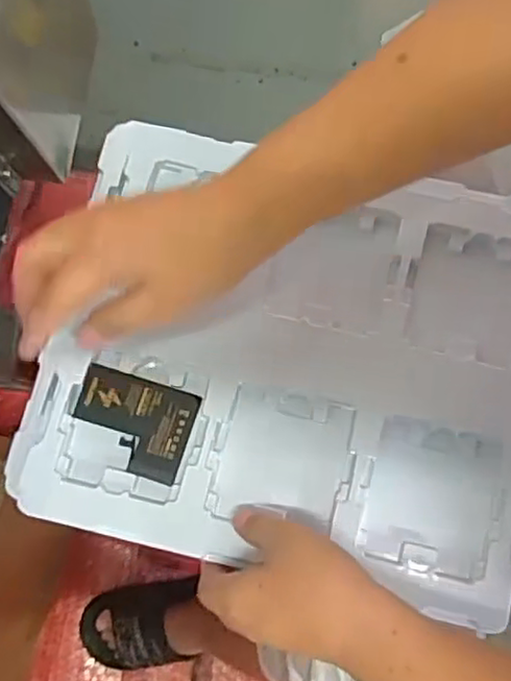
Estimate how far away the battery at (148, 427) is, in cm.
44.4
